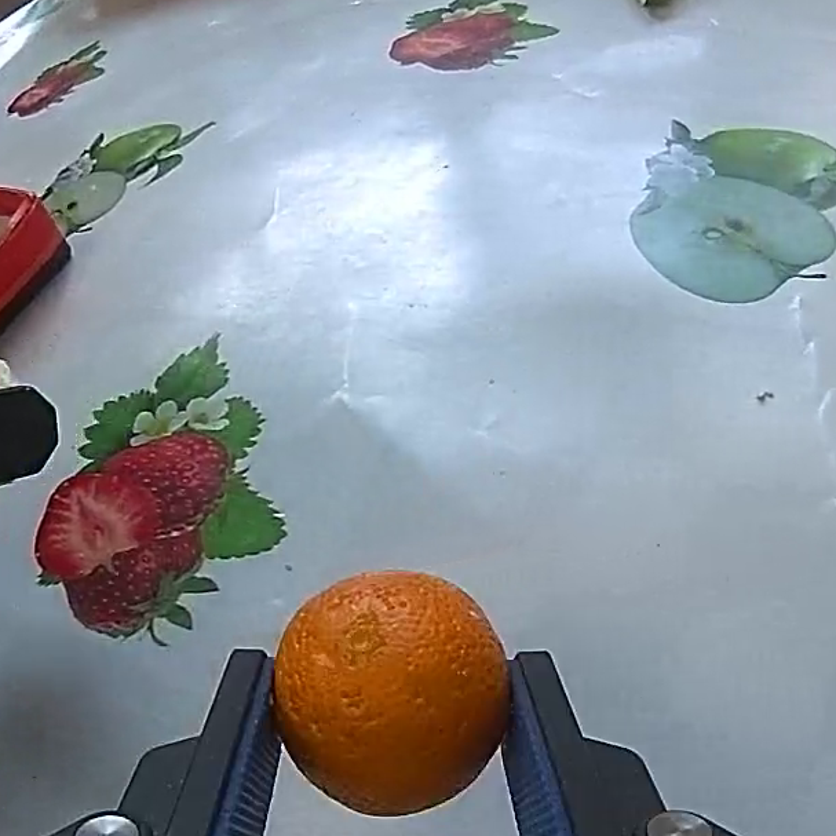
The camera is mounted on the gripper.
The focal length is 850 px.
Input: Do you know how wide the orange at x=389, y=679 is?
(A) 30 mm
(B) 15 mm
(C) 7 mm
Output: A
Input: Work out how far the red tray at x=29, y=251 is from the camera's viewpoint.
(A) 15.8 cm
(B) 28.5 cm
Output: B
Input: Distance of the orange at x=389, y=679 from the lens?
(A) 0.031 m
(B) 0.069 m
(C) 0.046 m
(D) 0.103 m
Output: D
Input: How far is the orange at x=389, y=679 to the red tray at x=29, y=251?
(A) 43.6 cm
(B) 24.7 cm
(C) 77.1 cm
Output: B
